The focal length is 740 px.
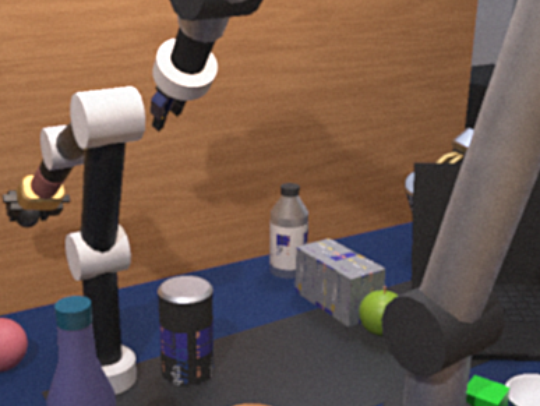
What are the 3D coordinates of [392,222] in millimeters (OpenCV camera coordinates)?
(273, 44, 1687)

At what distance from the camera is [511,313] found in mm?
1073

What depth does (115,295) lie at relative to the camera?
2.817ft

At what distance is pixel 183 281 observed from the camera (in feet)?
2.96

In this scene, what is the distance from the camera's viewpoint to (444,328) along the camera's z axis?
714 mm

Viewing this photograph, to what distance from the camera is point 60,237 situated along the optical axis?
1.28 m

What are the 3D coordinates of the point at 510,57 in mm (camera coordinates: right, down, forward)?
(192, -116, 612)

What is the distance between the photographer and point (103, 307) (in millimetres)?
852

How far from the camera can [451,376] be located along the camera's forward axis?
2.480 feet

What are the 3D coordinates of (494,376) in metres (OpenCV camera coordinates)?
(0.278, 0.215, 0.948)

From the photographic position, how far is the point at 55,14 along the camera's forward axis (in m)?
1.16

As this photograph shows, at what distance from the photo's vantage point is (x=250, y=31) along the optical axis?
53.29 inches
